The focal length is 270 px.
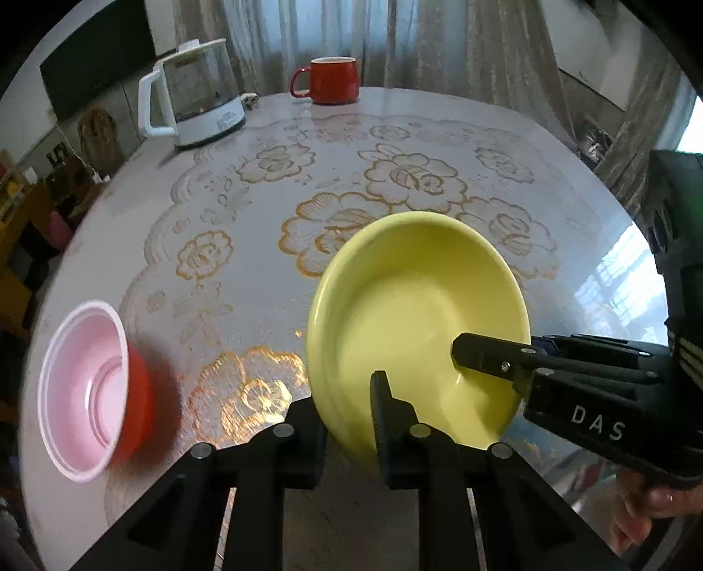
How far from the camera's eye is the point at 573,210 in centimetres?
25.5

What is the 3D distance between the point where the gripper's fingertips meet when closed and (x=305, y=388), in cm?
3.7

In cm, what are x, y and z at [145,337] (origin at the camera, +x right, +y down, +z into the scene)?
(-15.9, 2.5, 16.4)

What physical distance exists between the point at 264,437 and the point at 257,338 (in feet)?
0.337

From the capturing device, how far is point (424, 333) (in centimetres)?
14.4

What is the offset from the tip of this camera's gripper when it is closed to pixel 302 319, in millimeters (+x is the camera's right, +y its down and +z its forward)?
(-31, -26, 44)

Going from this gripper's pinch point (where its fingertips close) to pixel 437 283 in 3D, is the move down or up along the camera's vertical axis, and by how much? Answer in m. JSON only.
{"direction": "up", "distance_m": 0.047}

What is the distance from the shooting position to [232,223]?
8.73 inches

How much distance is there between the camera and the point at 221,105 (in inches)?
11.36

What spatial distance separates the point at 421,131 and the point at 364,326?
13.53 inches

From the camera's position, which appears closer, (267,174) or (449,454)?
(449,454)

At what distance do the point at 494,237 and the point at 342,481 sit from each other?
22.9 cm

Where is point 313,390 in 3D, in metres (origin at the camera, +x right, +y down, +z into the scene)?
(-0.012, 0.028, 0.085)

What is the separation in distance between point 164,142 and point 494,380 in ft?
1.989

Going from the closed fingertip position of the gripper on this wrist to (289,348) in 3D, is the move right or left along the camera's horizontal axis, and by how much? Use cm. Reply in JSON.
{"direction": "left", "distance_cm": 3.7}

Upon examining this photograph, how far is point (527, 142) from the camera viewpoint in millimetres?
357

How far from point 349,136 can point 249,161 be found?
135 millimetres

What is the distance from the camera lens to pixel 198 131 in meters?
0.293

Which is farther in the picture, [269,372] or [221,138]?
[221,138]

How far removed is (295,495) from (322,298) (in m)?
0.112

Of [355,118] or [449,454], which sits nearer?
[449,454]

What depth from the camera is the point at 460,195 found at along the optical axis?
0.246m

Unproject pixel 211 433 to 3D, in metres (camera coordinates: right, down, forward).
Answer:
(-0.084, 0.077, 0.135)

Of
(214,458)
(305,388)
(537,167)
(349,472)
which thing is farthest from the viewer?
(537,167)

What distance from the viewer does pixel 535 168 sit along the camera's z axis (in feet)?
0.991

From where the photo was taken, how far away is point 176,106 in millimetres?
252

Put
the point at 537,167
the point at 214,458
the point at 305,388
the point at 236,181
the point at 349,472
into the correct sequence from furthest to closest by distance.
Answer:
the point at 537,167
the point at 236,181
the point at 305,388
the point at 349,472
the point at 214,458
